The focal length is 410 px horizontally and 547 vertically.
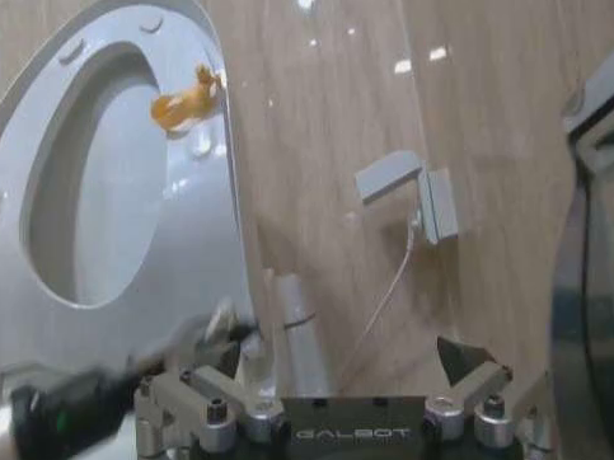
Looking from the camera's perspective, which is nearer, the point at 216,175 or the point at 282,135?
the point at 216,175

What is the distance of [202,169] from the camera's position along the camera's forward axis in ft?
1.62

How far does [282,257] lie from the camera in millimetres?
829

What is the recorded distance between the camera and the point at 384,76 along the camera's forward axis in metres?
0.76

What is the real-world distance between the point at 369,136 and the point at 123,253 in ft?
1.48

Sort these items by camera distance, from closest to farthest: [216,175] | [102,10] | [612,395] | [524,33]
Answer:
[612,395]
[524,33]
[216,175]
[102,10]

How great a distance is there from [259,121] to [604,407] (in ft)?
2.54

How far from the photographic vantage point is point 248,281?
1.548ft

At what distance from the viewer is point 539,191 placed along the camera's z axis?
1.087 ft

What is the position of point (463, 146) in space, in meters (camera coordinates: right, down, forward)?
(0.202, -0.081, 0.527)

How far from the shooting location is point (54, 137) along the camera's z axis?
0.59 meters

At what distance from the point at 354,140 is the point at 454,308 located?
11.58 inches

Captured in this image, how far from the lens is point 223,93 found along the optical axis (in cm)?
52.2

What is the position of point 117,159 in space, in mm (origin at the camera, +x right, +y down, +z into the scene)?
(-274, -77, 608)

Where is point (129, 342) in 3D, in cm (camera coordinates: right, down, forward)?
(-20.7, 9.8, 48.8)

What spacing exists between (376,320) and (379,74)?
0.34 meters

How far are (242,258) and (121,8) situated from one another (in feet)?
1.29

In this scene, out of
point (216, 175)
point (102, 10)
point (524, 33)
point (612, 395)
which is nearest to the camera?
point (612, 395)

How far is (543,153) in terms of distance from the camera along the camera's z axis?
1.032 ft

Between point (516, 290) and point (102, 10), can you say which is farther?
point (102, 10)

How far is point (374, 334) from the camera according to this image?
2.502ft

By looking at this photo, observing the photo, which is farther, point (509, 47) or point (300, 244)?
point (300, 244)

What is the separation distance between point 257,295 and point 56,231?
295 millimetres
